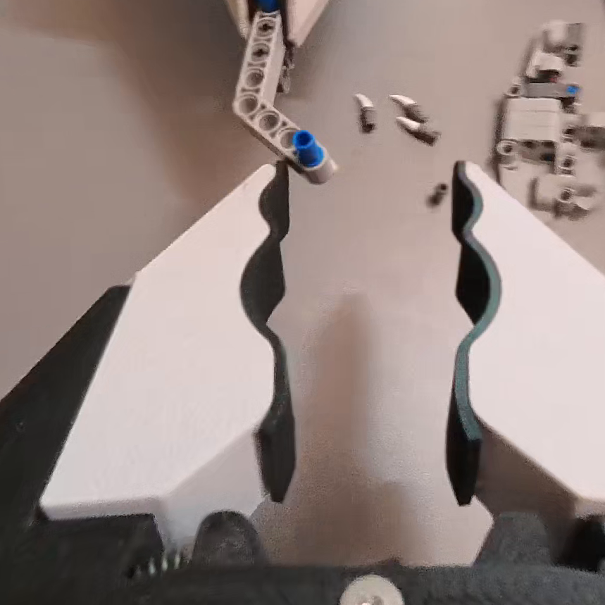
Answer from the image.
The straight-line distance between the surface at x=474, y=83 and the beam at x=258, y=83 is 137 millimeters.
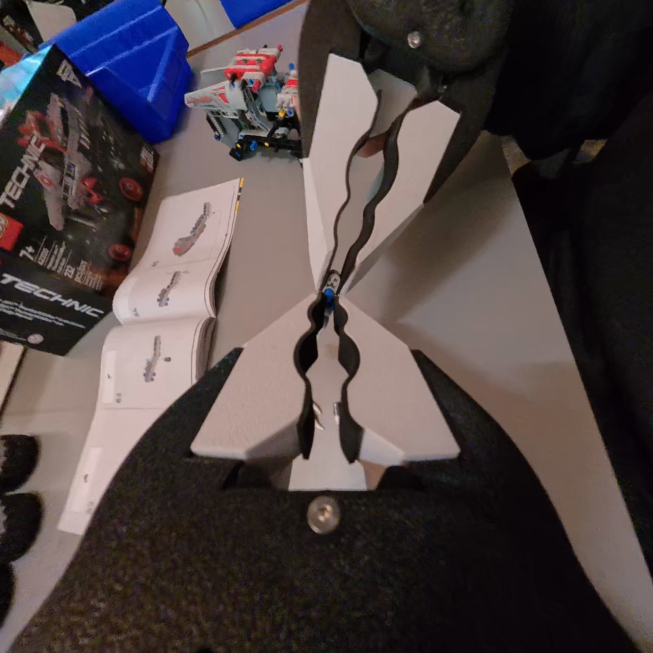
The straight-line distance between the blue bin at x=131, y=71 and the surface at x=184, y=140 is 244 millimeters.
